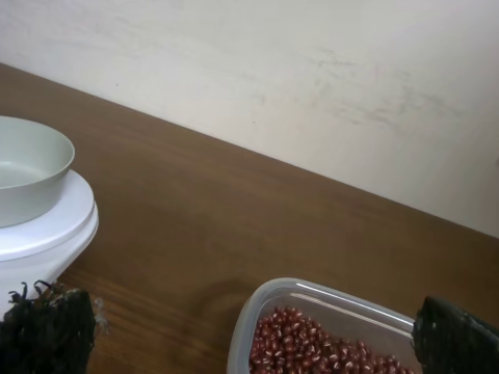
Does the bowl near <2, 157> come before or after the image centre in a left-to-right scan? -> before
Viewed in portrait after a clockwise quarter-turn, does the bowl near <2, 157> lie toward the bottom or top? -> top
